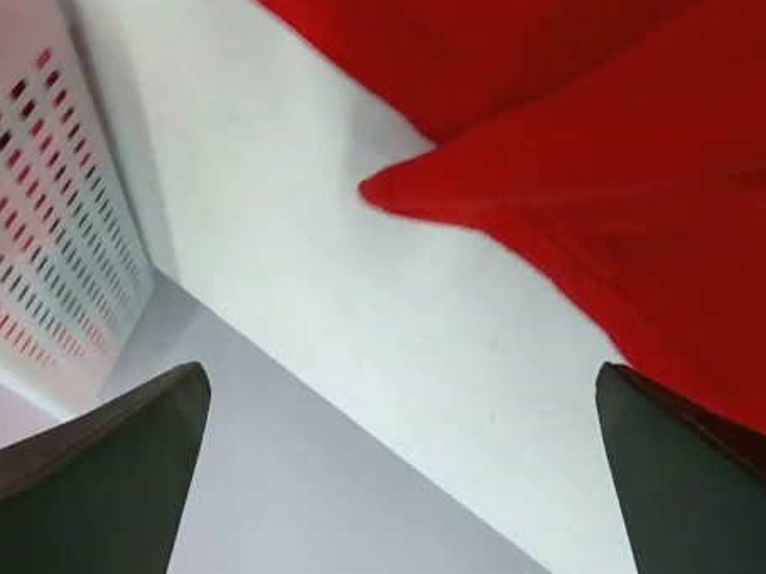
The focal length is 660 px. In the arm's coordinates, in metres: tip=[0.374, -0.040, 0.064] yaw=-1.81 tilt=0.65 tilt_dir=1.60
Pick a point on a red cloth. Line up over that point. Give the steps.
Red cloth: at (675, 81)
Where the gripper would land: (513, 231)
Error right in the picture: about 0.022 m
Error up in the picture: about 0.060 m
Picture right, in the arm's axes = (cos(yaw), sin(yaw)) = (cos(-1.81), sin(-1.81)) = (-0.237, -0.972)
Picture up, in the arm's axes = (-sin(yaw), cos(yaw)) = (0.972, -0.237)
Move = error right * picture right + error up * picture up = 0.022 * (-0.237, -0.972) + 0.060 * (0.972, -0.237) = (0.053, -0.036) m
New position = tip + move = (0.374, -0.040) + (0.053, -0.036) = (0.427, -0.076) m
Length of the move = sqrt(0.053^2 + (-0.036)^2) = 0.064 m
Lined up already (within 0.02 m)? 0.064 >= 0.02, so no
